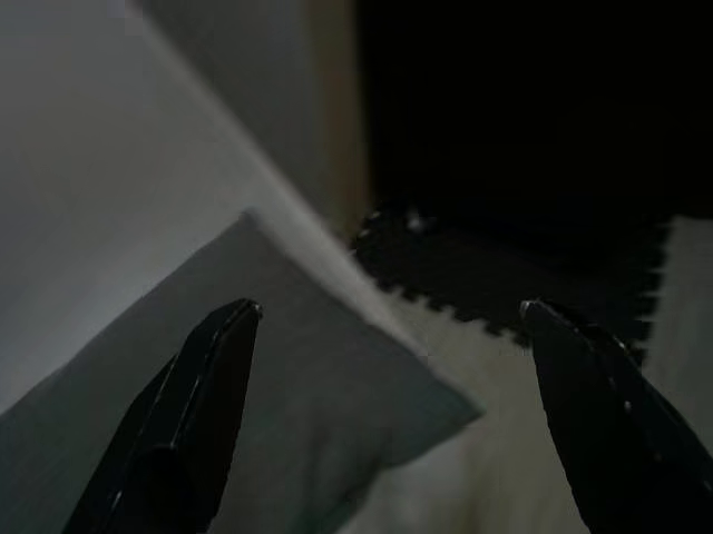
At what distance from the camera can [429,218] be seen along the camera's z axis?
0.953 meters

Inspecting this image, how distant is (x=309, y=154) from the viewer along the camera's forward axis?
82.2 centimetres

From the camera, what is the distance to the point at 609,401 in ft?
0.243

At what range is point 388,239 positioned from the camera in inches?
37.76

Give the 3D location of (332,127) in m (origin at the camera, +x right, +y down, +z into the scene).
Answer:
(-0.050, -0.243, 0.796)

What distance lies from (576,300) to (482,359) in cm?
21.2

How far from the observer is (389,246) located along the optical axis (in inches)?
37.40

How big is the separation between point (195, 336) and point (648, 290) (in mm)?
961

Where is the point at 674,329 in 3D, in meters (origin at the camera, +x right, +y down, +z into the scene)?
(0.574, 0.118, 0.825)

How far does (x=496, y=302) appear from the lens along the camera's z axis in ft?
2.822

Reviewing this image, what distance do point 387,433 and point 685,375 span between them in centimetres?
72.4

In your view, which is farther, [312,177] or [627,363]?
[312,177]

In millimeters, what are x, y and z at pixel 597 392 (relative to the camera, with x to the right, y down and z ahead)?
(40, 22, 77)

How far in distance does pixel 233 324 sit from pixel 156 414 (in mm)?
27

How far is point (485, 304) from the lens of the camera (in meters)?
0.861

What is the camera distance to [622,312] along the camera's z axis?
32.78 inches

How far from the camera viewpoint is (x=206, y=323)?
0.303 feet

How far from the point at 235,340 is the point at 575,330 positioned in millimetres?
68

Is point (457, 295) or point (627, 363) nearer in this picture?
point (627, 363)

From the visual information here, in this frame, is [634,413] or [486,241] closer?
[634,413]

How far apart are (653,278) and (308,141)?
704mm
